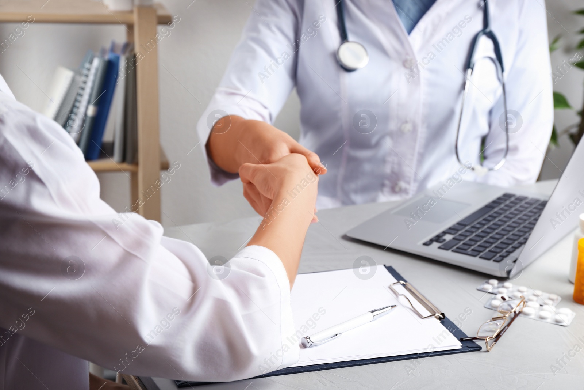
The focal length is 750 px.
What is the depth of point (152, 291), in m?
0.75
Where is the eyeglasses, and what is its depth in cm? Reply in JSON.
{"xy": [499, 322], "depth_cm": 90.0}
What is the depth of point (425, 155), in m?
1.61
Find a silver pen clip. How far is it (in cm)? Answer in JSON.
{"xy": [312, 344], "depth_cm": 85.2}
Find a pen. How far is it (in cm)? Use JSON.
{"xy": [343, 327], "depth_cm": 87.5}
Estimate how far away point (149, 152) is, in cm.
182.1
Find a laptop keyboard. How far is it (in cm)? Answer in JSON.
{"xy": [493, 228], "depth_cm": 113.5}
